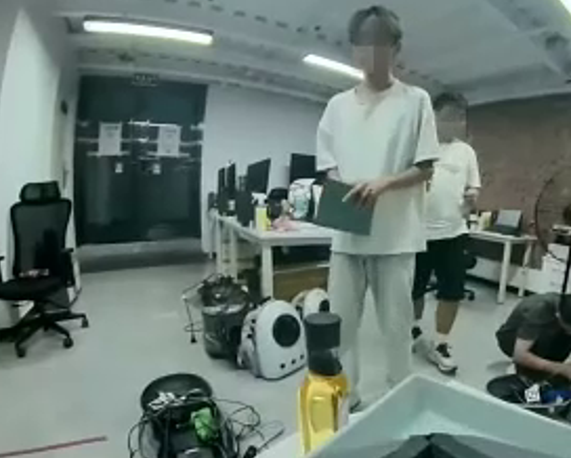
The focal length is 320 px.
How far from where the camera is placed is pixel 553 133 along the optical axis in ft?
8.481

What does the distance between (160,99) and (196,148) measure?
88.9 cm

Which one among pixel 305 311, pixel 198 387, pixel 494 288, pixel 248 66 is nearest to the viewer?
pixel 198 387

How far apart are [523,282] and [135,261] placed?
5102mm

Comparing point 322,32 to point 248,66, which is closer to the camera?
point 322,32

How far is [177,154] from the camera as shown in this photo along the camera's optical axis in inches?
198.58

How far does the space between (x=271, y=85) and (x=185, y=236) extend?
2.536m

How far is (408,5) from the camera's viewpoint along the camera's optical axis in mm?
2528

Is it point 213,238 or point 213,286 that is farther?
point 213,238

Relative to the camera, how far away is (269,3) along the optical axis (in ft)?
9.846

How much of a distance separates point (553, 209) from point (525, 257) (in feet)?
2.207

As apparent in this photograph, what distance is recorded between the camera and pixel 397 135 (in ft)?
3.648

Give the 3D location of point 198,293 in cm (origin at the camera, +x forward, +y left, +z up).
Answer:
(209.5, 55.7, -38.8)

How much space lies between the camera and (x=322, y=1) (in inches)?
110.67

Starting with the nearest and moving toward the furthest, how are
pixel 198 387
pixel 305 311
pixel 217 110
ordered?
pixel 198 387, pixel 305 311, pixel 217 110

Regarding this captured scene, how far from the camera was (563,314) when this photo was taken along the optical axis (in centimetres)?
101.2

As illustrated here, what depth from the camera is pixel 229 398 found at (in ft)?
5.100

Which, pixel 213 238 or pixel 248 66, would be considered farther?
pixel 213 238

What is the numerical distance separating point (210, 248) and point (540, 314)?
4721 mm

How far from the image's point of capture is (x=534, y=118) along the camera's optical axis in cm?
281.4

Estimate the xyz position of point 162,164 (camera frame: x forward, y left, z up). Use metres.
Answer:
(5.008, 1.831, 0.941)

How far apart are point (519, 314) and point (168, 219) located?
15.827 feet

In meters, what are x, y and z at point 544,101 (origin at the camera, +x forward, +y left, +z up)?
(2.680, -2.728, 1.594)
